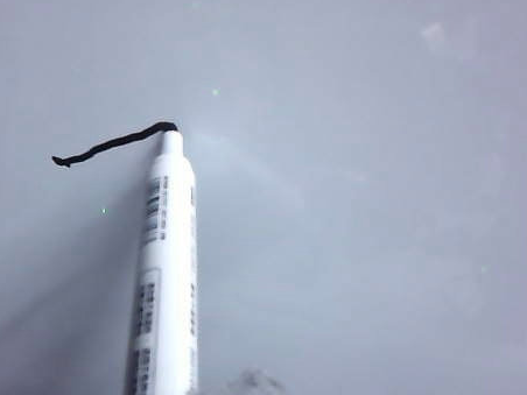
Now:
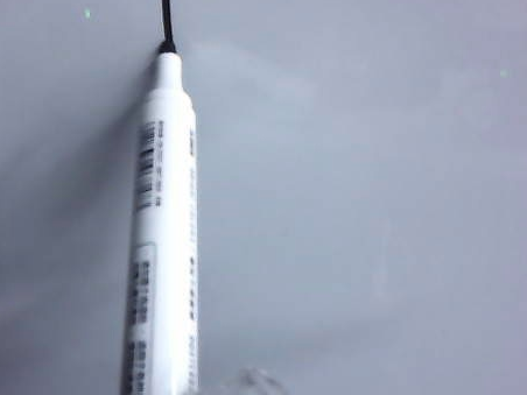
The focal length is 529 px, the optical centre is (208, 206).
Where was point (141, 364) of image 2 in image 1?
moved
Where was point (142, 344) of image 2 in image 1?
moved
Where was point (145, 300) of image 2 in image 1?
moved
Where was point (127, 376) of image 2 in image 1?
on the gripper
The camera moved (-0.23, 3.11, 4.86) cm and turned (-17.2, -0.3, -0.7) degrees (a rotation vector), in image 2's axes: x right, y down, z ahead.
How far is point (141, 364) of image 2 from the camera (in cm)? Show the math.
Same point in image 1: it moved, so can't triangulate
Depth ≈ 10.2 cm
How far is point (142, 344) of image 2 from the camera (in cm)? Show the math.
Same point in image 1: it moved, so can't triangulate
Depth ≈ 10.5 cm
